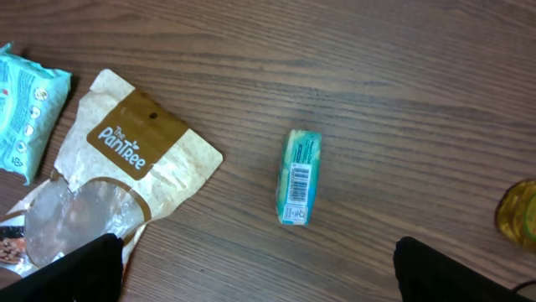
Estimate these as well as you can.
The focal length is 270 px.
Query: Report the depth value at the snack bag seen at (135,164).
Result: around 24.3 centimeters
Query: Is the bottle seen at (516,209) leftward or rightward of the gripper?
Result: right
Query: Would moving the gripper 5 centimeters in its pointing direction leave it still before the bottle seen at (516,209)? Reply YES or NO.
Result: YES
Query: What's the lateral misalignment of the teal packet seen at (300,153) relative to the jaws?
Result: right 2.6 centimeters
Query: How far is it, along the gripper's heading, from the fingertips to the teal packet seen at (300,153)?
Result: around 12.0 centimeters
